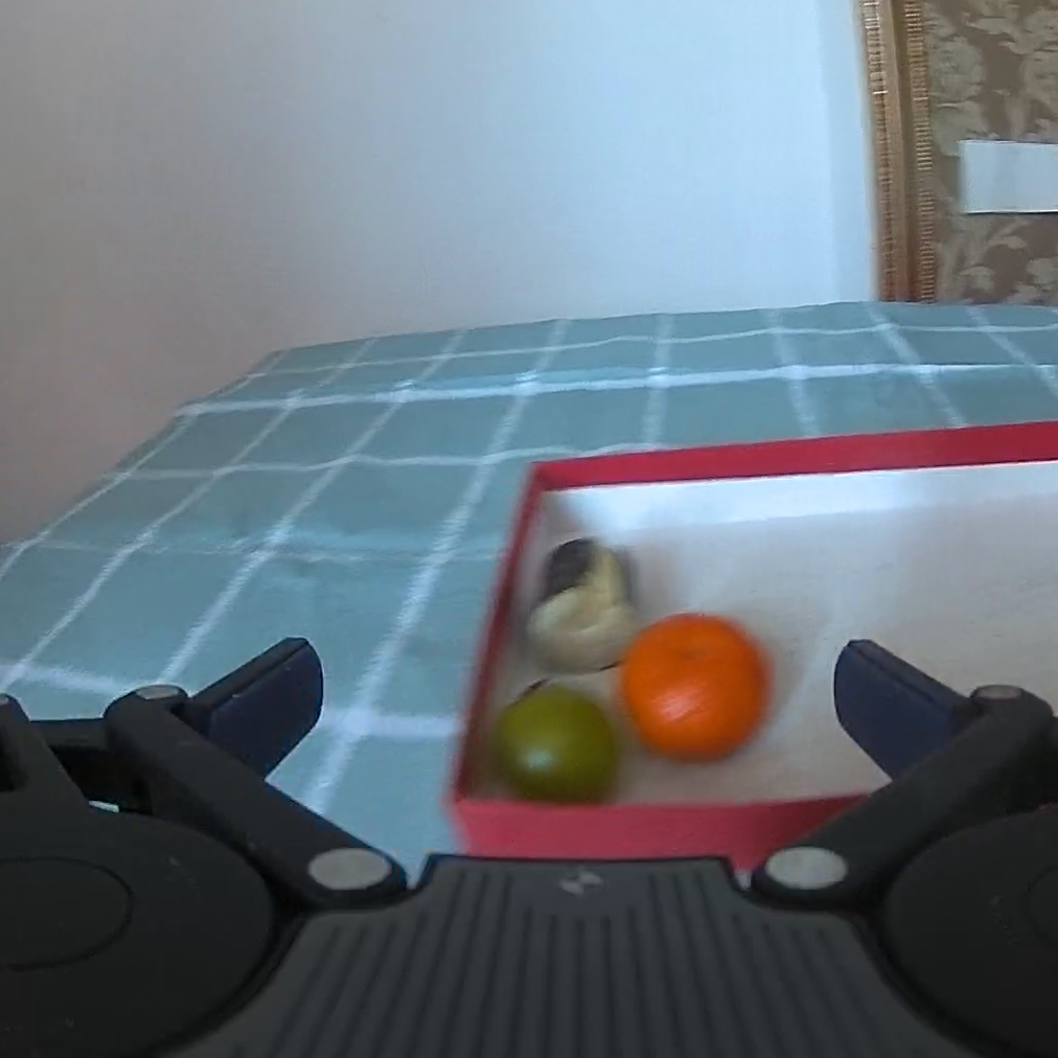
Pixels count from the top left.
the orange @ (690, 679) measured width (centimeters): 4.1
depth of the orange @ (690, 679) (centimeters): 20.1
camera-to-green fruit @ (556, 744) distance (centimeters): 19.0
